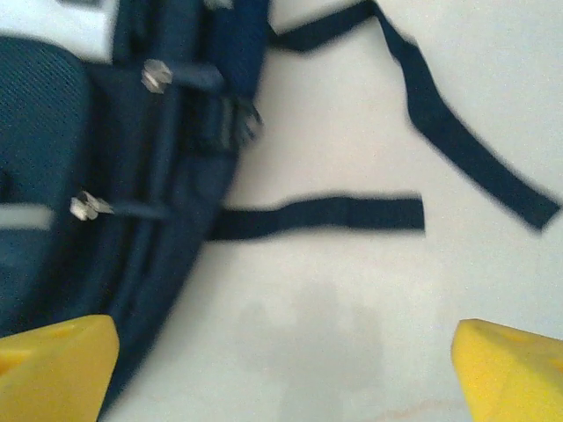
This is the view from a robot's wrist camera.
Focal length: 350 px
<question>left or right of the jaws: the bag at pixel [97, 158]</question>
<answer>left</answer>
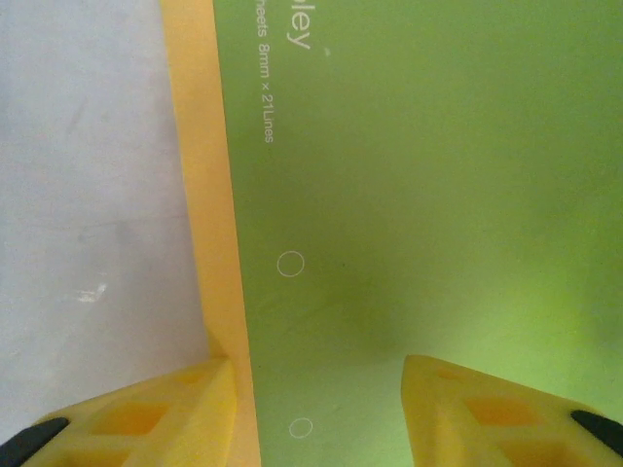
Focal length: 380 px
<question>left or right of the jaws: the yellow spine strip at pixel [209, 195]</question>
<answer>left</answer>
